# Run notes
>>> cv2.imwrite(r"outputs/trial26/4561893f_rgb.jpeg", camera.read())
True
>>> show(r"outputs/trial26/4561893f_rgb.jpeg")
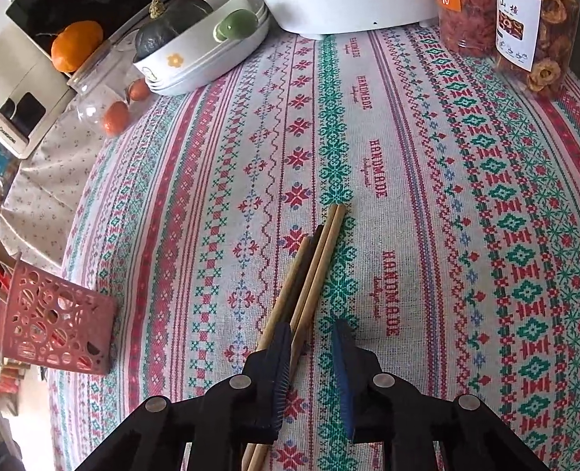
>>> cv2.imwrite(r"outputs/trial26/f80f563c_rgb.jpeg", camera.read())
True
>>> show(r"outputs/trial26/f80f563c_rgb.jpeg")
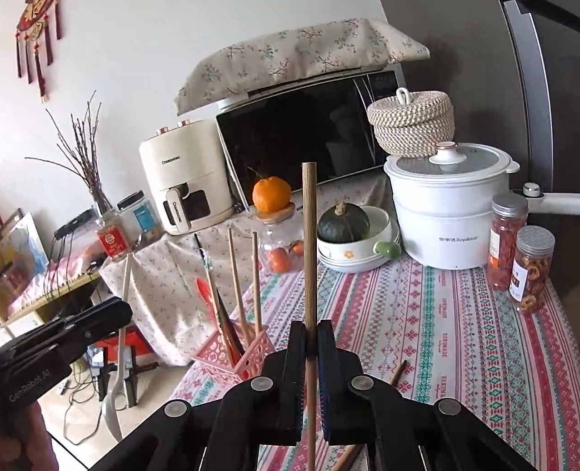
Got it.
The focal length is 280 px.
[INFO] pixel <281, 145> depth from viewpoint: 63.3 cm
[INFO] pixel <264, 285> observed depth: 57.8 cm
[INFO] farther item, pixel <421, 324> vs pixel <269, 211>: Pixel <269, 211>
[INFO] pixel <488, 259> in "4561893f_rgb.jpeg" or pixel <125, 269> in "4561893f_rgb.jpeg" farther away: Pixel <125, 269> in "4561893f_rgb.jpeg"
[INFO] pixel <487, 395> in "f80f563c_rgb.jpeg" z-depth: 22.2 cm
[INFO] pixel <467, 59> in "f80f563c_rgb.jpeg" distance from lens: 47.9 cm
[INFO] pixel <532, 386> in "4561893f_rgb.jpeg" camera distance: 7.2 cm
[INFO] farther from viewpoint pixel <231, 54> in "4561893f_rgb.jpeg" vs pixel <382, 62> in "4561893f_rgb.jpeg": Pixel <231, 54> in "4561893f_rgb.jpeg"
